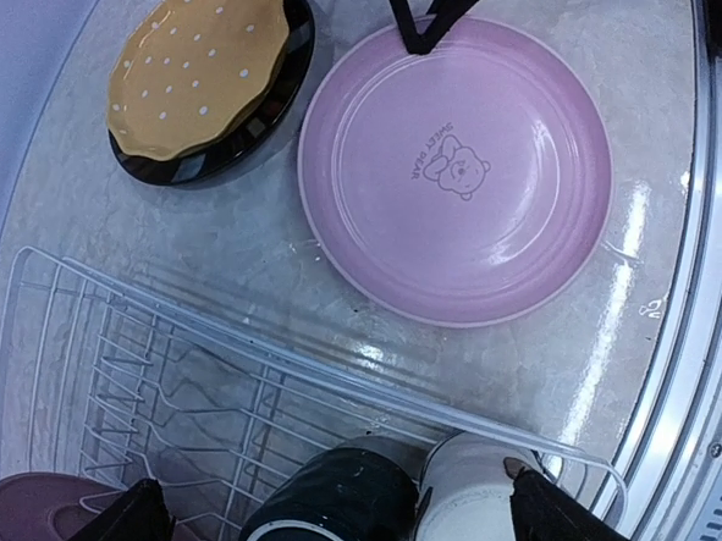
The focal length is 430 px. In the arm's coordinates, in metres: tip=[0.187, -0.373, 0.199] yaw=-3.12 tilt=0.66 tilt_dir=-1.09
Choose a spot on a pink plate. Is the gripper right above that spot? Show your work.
Pink plate: pixel (455, 165)
Where the gripper would land: (430, 398)
Error right in the picture ≈ 0.027 m
Error up in the picture ≈ 0.151 m
Picture right, in the arm's axes = (cos(yaw), sin(yaw)) = (cos(-3.12), sin(-3.12)) = (-1.000, -0.022)
Picture up, in the arm's axes = (-sin(yaw), cos(yaw)) = (0.022, -1.000)
Move = error right × picture right + error up × picture up = 0.027 × (-1.000, -0.022) + 0.151 × (0.022, -1.000) = (-0.024, -0.152) m
New position = tip + move = (0.187, -0.373) + (-0.024, -0.152) = (0.163, -0.525) m
Length of the move = √((-0.024)² + (-0.152)²) = 0.154 m
Lined up (within 0.02 m)? 0.154 ≥ 0.02, so no
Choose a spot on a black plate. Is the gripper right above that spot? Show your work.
Black plate: pixel (210, 160)
Where the gripper would land: (430, 398)
Error right in the picture ≈ -0.155 m
Error up in the picture ≈ 0.181 m
Picture right, in the arm's axes = (cos(yaw), sin(yaw)) = (cos(-3.12), sin(-3.12)) = (-1.000, -0.022)
Picture up, in the arm's axes = (-sin(yaw), cos(yaw)) = (0.022, -1.000)
Move = error right × picture right + error up × picture up = -0.155 × (-1.000, -0.022) + 0.181 × (0.022, -1.000) = (0.159, -0.178) m
New position = tip + move = (0.187, -0.373) + (0.159, -0.178) = (0.346, -0.551) m
Length of the move = √(0.159² + (-0.178)²) = 0.239 m
Lined up (within 0.02 m)? 0.239 ≥ 0.02, so no
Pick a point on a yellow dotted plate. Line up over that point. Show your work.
Yellow dotted plate: pixel (193, 67)
Where the gripper would land: (430, 398)
Error right in the picture ≈ -0.179 m
Error up in the picture ≈ 0.277 m
Picture right, in the arm's axes = (cos(yaw), sin(yaw)) = (cos(-3.12), sin(-3.12)) = (-1.000, -0.022)
Picture up, in the arm's axes = (-sin(yaw), cos(yaw)) = (0.022, -1.000)
Move = error right × picture right + error up × picture up = -0.179 × (-1.000, -0.022) + 0.277 × (0.022, -1.000) = (0.185, -0.273) m
New position = tip + move = (0.187, -0.373) + (0.185, -0.273) = (0.372, -0.646) m
Length of the move = √(0.185² + (-0.273)²) = 0.330 m
Lined up before moving (within 0.02 m)? 0.330 ≥ 0.02, so no
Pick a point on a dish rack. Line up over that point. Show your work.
Dish rack: pixel (123, 386)
Where the gripper would land: (430, 398)
Error right in the picture ≈ -0.272 m
Error up in the picture ≈ -0.001 m
Picture right, in the arm's axes = (cos(yaw), sin(yaw)) = (cos(-3.12), sin(-3.12)) = (-1.000, -0.022)
Picture up, in the arm's axes = (-sin(yaw), cos(yaw)) = (0.022, -1.000)
Move = error right × picture right + error up × picture up = -0.272 × (-1.000, -0.022) + (-0.001) × (0.022, -1.000) = (0.272, 0.007) m
New position = tip + move = (0.187, -0.373) + (0.272, 0.007) = (0.459, -0.366) m
Length of the move = √(0.272² + 0.007²) = 0.272 m
Lined up before moving (within 0.02 m)? 0.272 ≥ 0.02, so no
